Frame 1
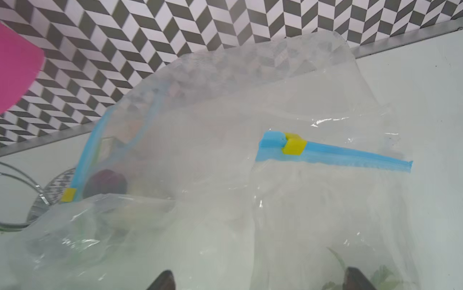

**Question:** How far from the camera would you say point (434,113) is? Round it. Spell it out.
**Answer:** thirty-one centimetres

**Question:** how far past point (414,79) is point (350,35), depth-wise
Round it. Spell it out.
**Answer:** five centimetres

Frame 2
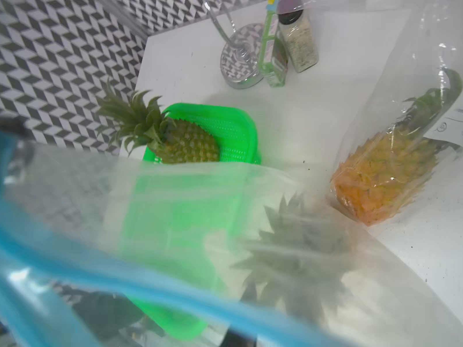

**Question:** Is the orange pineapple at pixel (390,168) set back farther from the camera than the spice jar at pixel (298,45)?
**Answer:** nope

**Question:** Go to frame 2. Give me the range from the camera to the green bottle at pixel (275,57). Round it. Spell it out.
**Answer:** thirty-six centimetres

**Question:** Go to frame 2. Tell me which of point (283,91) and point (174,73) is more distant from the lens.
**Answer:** point (174,73)

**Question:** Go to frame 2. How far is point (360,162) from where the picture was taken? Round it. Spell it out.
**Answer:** twenty-three centimetres

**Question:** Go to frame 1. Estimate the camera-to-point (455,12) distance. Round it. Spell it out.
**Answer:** thirty-six centimetres

